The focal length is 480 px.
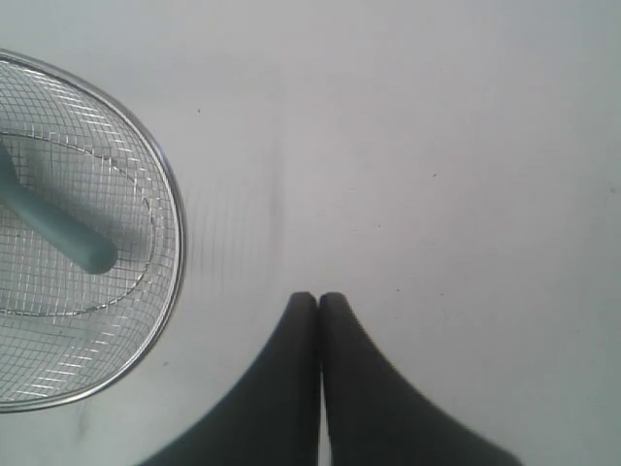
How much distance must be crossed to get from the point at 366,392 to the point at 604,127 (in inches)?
11.22

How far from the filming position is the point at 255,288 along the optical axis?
0.322 meters

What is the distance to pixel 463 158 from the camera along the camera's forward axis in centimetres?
30.1

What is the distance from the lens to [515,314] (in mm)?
299

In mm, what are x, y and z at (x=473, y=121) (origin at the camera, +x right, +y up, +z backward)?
(102, 57, -300)

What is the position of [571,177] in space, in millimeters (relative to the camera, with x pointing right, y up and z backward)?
(159, 22, -293)

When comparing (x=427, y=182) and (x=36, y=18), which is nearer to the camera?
(x=427, y=182)

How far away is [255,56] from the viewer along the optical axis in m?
0.318

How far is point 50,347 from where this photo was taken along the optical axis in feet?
1.124

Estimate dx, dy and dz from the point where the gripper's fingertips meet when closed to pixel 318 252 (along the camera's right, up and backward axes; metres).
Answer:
(0.007, 0.005, -0.195)

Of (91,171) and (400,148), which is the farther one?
(91,171)

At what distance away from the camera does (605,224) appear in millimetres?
291

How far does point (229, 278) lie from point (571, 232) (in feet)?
0.717

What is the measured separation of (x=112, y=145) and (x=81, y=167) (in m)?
0.028

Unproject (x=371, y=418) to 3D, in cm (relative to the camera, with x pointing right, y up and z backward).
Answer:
(0.9, -2.8, -6.6)

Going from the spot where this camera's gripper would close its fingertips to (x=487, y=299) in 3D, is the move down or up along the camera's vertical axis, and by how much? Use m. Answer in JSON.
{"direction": "down", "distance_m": 0.022}

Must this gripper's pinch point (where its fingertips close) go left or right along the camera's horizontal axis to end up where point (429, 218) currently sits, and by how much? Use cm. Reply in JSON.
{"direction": "right", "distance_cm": 7.7}

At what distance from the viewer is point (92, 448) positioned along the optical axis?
0.342m

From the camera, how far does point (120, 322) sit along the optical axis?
1.101 feet

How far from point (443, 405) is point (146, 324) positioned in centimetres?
20.4

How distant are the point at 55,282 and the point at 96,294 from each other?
0.031 m

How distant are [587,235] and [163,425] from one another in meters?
0.304

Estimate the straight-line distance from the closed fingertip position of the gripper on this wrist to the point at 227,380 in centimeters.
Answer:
22.9

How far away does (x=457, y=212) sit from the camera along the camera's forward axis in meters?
0.302

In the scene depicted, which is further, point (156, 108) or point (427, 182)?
point (156, 108)
